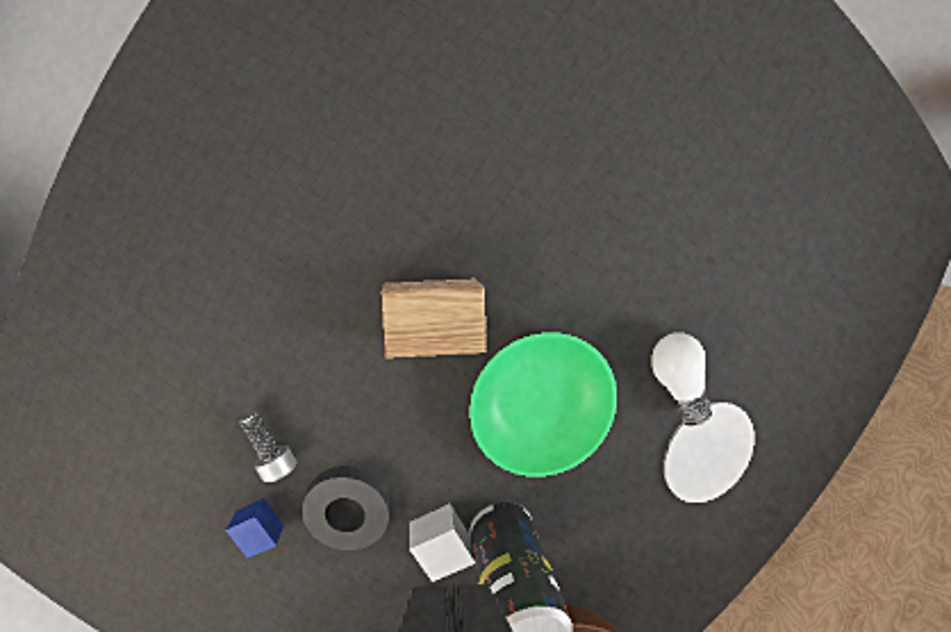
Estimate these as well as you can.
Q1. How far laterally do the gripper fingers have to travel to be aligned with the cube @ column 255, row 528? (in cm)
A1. Left by 13.1 centimetres.

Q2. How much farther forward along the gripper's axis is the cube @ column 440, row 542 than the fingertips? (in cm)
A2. 24.2 centimetres.

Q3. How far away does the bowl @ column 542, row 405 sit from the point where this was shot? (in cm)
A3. 38.0 centimetres.

